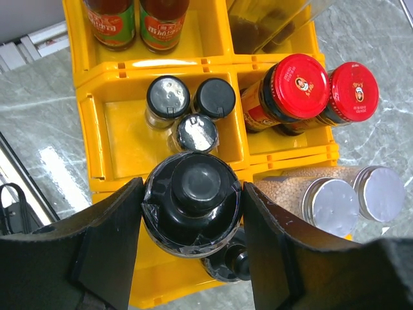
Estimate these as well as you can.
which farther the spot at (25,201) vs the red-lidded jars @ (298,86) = spot at (25,201)
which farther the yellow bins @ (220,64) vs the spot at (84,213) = yellow bins @ (220,64)
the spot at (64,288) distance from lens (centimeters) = 6.2
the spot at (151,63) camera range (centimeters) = 26.4
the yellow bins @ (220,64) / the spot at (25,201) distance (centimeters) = 27.6
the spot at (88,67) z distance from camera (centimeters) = 28.1
